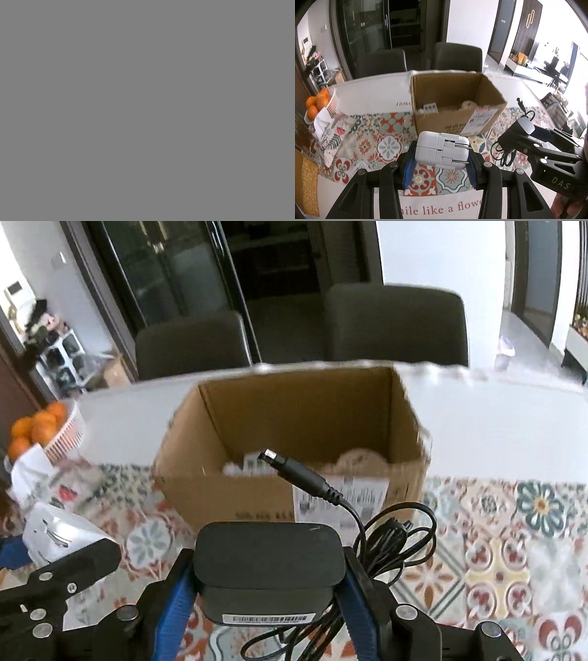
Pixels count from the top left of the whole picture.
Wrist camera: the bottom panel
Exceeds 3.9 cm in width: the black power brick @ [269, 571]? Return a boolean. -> true
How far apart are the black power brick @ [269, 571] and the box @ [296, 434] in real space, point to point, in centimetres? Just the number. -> 30.4
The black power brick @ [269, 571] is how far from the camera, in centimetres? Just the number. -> 9.8
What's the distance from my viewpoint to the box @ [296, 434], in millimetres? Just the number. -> 387
